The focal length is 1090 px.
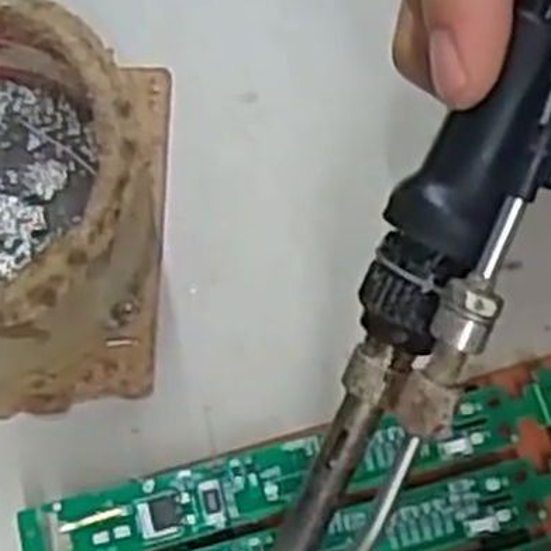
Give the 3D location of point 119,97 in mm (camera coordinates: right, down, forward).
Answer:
(-34, -39, 237)

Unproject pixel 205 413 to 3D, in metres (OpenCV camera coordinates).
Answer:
(-0.016, 0.032, 0.260)

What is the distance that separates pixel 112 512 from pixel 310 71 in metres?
0.123

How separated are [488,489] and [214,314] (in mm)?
75

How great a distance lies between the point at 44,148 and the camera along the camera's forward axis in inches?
10.82

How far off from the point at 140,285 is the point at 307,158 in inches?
2.14

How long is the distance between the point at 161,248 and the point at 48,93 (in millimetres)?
51

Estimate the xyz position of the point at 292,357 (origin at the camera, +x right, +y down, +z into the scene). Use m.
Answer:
(0.004, 0.019, 0.264)

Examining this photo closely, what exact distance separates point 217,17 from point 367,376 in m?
0.123

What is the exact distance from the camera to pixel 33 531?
0.775 feet

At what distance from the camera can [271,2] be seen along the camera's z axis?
0.292m

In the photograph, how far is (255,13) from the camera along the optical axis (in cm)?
29.2

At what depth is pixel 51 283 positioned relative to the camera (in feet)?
0.733

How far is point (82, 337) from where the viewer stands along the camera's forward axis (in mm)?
260

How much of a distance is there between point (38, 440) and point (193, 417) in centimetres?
3.6

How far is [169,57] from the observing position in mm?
288

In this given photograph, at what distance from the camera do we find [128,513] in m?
0.238

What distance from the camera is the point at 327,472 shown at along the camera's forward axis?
22.0cm
